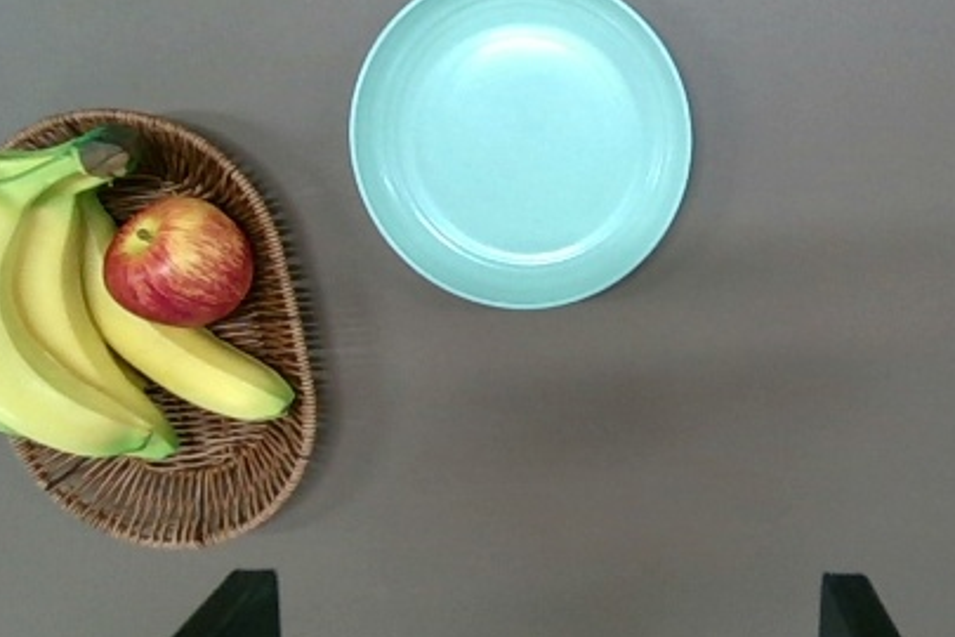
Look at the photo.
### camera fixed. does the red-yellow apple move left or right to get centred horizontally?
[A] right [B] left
[A] right

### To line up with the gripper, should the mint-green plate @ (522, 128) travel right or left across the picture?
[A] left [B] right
[B] right

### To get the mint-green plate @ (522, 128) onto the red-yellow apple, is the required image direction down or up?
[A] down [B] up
[A] down

